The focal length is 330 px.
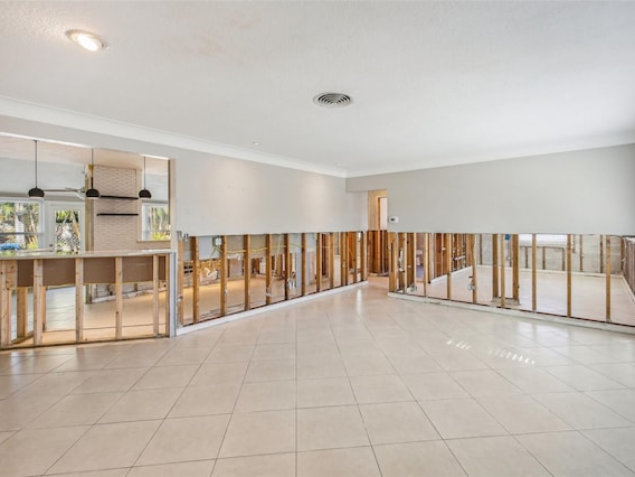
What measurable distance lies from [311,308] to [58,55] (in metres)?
4.71

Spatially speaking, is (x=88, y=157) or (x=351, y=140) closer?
(x=351, y=140)

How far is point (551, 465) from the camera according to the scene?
191 cm

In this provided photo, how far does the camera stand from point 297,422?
2.46 metres

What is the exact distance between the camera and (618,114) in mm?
3540

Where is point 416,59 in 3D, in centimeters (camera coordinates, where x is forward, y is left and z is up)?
(242, -75, 135)

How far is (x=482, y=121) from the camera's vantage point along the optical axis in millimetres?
3842

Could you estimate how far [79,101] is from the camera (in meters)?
3.43

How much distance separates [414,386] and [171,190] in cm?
401

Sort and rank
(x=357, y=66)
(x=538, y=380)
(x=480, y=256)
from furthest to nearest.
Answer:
1. (x=480, y=256)
2. (x=538, y=380)
3. (x=357, y=66)

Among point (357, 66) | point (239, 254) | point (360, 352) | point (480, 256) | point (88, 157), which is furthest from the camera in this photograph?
point (480, 256)

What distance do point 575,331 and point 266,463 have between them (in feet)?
15.1

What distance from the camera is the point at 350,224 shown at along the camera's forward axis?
774 centimetres

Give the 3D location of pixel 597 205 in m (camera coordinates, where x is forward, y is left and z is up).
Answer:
(4.58, -4.12, 0.48)

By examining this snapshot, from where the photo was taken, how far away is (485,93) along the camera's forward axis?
3012 mm

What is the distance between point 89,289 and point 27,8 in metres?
6.24

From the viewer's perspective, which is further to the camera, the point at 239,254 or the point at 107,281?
the point at 239,254

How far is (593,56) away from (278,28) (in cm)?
231

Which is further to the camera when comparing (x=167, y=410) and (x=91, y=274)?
(x=91, y=274)

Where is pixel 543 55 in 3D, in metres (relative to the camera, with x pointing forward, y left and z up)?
(2.32, -1.67, 1.35)

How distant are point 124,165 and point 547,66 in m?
7.63

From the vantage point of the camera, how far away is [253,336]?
4.52 metres

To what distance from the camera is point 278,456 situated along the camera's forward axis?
211 cm
